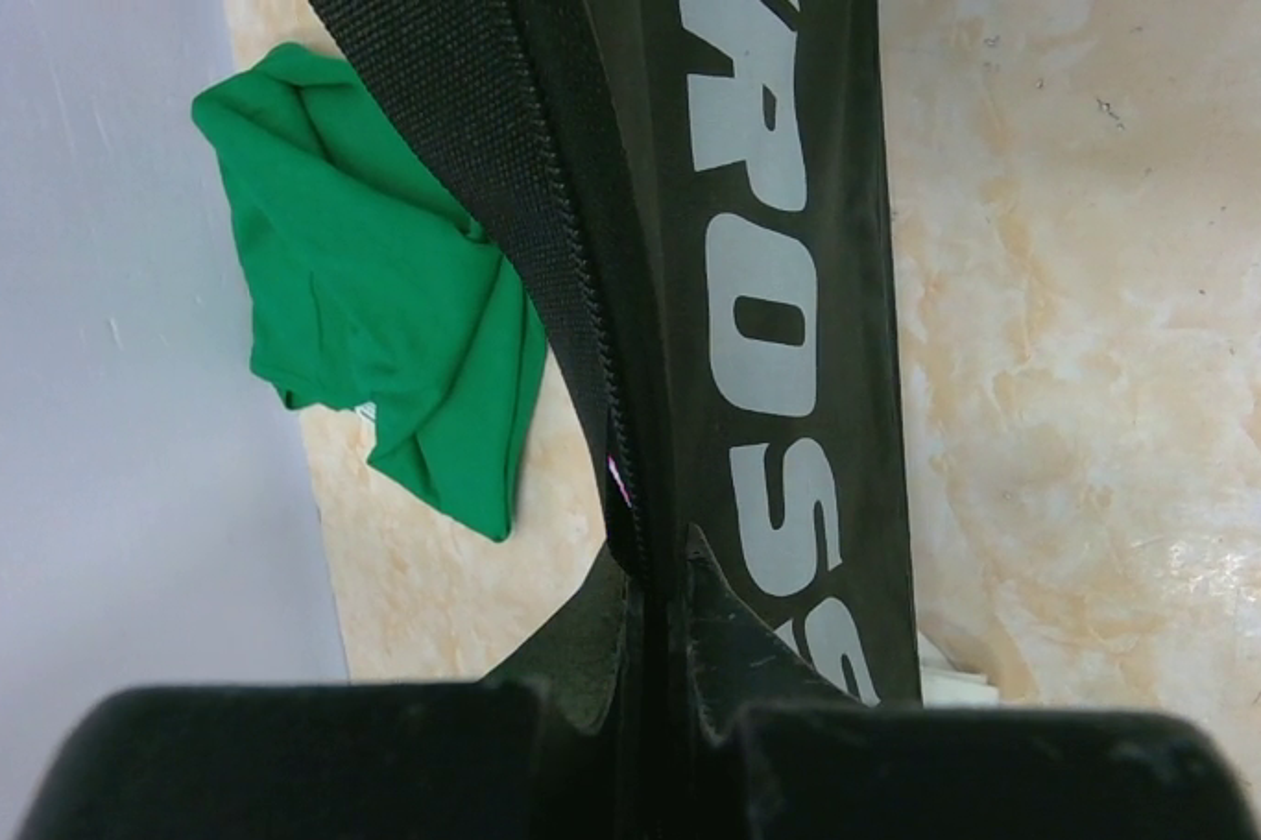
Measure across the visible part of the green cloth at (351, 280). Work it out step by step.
Real size ≈ 24.6 cm
Edge pixels: (200, 94), (516, 483)
Size in the image = √((516 − 200)² + (483 − 94)²) = 501 px
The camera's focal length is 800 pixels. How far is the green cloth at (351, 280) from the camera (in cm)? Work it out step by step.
Depth = focal length × real size ÷ size in the image = 800 × 24.6 ÷ 501 = 39.3 cm
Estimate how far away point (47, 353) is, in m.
0.447
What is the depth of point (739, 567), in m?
0.167
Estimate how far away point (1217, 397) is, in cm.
22.7
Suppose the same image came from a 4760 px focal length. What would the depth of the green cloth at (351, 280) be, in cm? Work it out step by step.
Depth = focal length × real size ÷ size in the image = 4760 × 24.6 ÷ 501 = 233.7 cm
